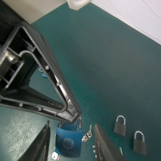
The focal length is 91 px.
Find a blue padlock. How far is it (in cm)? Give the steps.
Location: (69, 141)
Edge pixels: (56, 136), (81, 138)
Size in the image = sqrt((81 - 56)**2 + (138 - 136)**2) = 25 px
Physical size ~ 2.3 cm
Depth = focal length * physical size / size in the image = 91 * 2.3 / 25 = 8.4 cm
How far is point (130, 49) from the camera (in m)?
0.404
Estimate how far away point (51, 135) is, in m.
0.271
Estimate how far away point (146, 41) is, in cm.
42.2
